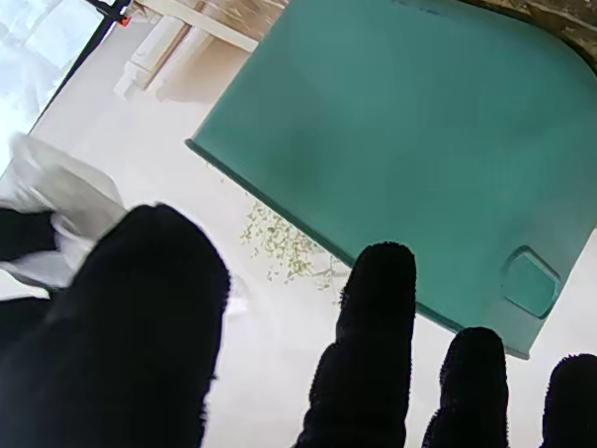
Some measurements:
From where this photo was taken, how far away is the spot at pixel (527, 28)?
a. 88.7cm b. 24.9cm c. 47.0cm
b
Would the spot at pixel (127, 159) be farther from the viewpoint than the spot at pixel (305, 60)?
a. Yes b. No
a
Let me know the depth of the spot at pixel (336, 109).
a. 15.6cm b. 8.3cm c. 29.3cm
c
